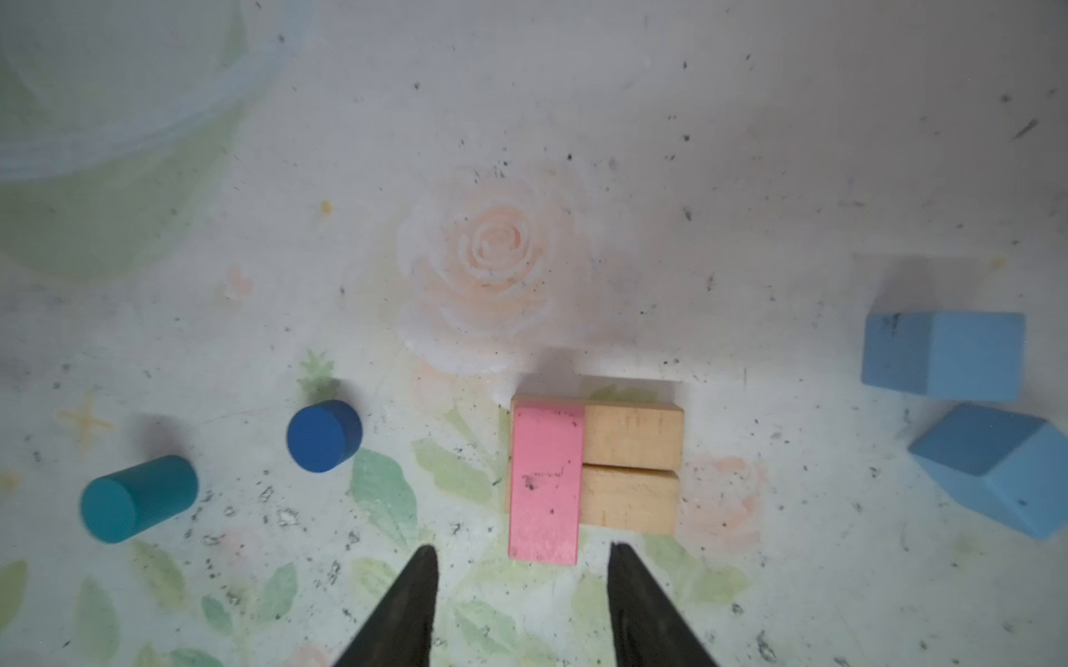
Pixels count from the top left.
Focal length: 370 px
> Find the distance between the pink block seen at (547, 424) and the teal cylinder seen at (131, 498).
Approx. 194 millimetres
> What gripper opening do I need for the pink block seen at (547, 424)?
Approx. 28 millimetres
> How far does the pink block seen at (547, 424) lie from the point of view of this shot?
Approx. 150 millimetres
